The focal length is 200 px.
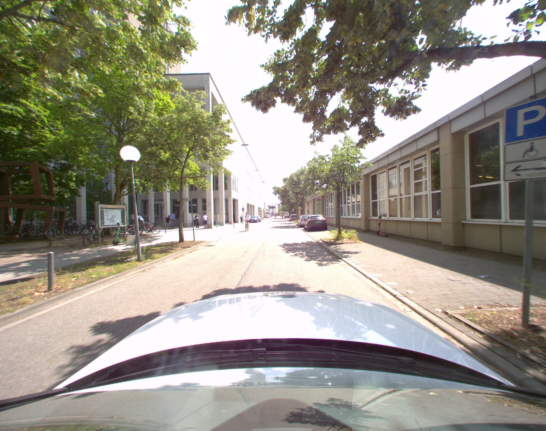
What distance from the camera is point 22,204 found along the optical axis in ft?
39.6

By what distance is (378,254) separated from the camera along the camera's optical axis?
7.30m

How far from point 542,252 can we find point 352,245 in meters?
5.39

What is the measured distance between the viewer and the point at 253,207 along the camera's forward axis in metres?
68.5

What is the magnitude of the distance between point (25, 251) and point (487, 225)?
58.1 feet

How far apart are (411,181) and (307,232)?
8.30 m

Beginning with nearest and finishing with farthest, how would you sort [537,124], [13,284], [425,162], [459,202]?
[537,124], [13,284], [459,202], [425,162]

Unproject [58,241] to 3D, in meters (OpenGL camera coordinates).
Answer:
(-12.97, -1.58, -12.16)

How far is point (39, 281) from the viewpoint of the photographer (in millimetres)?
4786

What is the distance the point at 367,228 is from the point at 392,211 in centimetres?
294

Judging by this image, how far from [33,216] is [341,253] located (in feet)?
158

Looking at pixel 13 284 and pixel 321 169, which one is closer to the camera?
pixel 13 284

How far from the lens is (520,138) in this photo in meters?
2.40

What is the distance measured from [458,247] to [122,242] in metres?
15.3

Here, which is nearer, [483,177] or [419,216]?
[419,216]

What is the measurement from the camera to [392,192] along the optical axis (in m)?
12.2

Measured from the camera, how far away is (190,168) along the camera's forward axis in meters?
14.3

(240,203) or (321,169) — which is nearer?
(321,169)

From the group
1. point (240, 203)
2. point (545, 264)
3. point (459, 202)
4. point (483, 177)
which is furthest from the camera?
point (240, 203)

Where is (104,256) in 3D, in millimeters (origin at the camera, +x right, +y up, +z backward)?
(-6659, -1591, -7877)

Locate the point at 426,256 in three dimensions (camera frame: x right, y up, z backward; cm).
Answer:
(482, -135, -658)

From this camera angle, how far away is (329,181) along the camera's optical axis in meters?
12.2

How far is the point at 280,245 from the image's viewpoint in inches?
397
